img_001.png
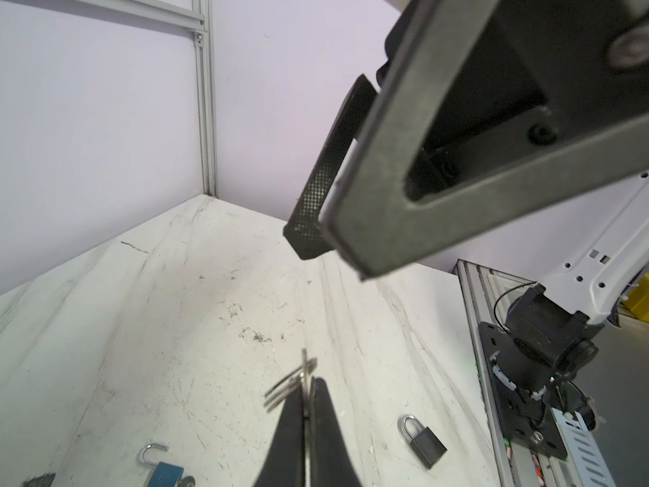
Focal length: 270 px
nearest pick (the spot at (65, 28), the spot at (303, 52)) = The spot at (65, 28).
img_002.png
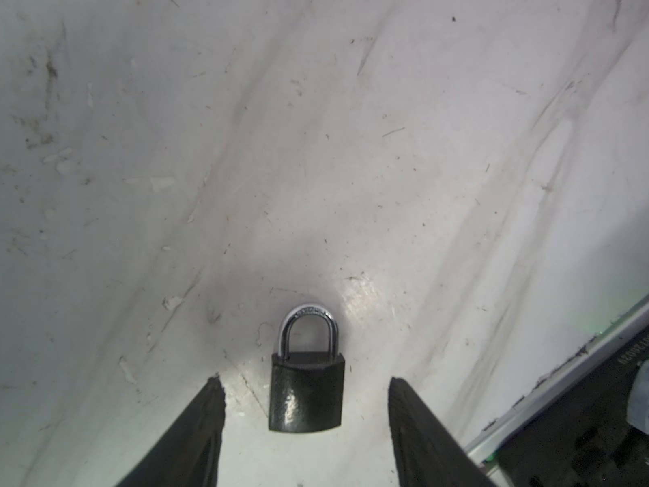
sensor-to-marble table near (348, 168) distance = 123 mm.
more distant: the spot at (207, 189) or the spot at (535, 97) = The spot at (535, 97).
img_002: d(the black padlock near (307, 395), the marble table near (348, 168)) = 94 mm.
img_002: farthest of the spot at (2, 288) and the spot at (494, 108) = The spot at (494, 108).
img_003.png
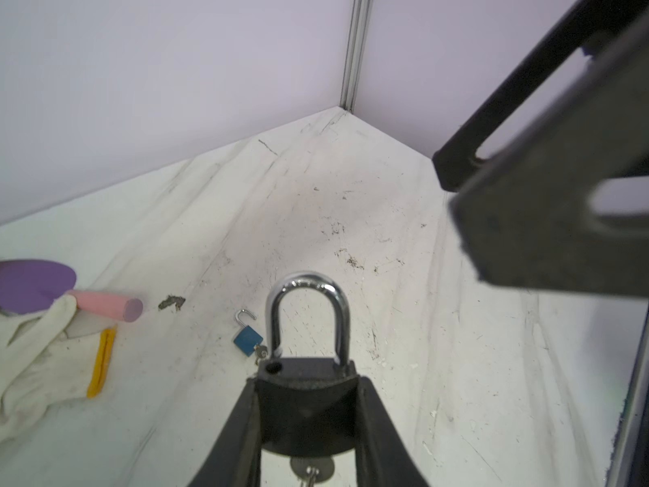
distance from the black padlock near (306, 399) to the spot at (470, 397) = 307 mm.
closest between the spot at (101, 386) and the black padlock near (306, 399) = The black padlock near (306, 399).
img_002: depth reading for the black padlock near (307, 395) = 117 mm.
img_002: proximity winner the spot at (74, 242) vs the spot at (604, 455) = The spot at (74, 242).
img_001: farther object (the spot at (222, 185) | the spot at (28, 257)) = The spot at (222, 185).
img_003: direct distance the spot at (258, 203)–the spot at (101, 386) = 310 mm.
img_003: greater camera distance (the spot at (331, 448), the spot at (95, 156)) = The spot at (95, 156).
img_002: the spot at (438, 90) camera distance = 128 mm.
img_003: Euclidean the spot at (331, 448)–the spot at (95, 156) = 564 mm.
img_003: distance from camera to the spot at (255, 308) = 353 mm.
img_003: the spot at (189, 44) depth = 449 mm.
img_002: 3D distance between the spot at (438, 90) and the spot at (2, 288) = 198 mm.
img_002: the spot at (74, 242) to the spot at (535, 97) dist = 215 mm.
